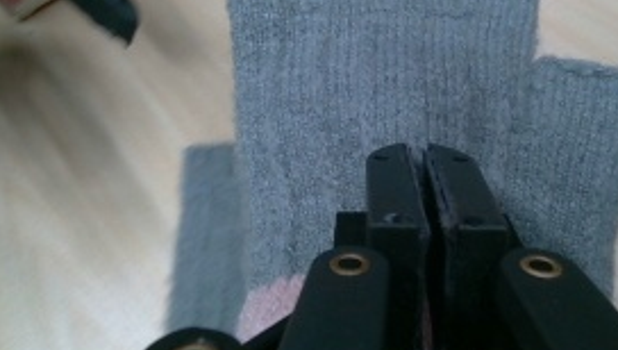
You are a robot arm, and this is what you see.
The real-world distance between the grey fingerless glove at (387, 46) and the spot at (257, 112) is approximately 1.5 inches.
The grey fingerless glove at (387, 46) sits 5.0 inches from the camera.
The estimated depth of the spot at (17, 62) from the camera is 11.7 inches.
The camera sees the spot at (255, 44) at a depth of 5.4 inches.
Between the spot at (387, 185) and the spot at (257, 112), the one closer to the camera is the spot at (387, 185).
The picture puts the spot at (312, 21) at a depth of 5.2 inches.
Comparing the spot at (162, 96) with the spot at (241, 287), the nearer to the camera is the spot at (241, 287).
